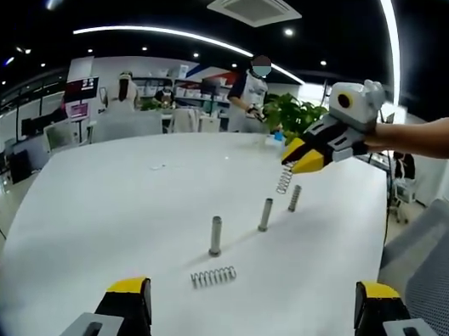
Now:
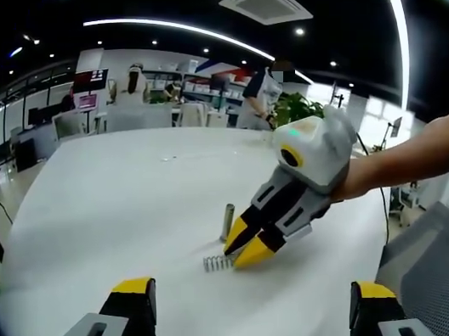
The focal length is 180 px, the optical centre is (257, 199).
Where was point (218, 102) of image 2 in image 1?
[209, 106]
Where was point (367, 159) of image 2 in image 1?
moved
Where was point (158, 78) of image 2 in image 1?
[149, 84]
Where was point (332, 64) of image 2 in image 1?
[323, 63]
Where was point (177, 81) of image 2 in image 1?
[167, 86]
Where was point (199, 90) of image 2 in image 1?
[190, 95]
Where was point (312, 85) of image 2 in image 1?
[303, 85]
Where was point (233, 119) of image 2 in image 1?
[225, 122]
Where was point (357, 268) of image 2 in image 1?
[356, 275]
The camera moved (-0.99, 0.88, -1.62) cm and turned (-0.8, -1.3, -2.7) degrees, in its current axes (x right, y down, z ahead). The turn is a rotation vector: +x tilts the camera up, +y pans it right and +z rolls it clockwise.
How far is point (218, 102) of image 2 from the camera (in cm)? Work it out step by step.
Match in image 1: (209, 106)
Lens distortion: too large to triangulate
Depth: about 371.8 cm
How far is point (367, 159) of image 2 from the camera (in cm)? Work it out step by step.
Match in image 1: it moved, so can't triangulate
Depth: about 20.7 cm
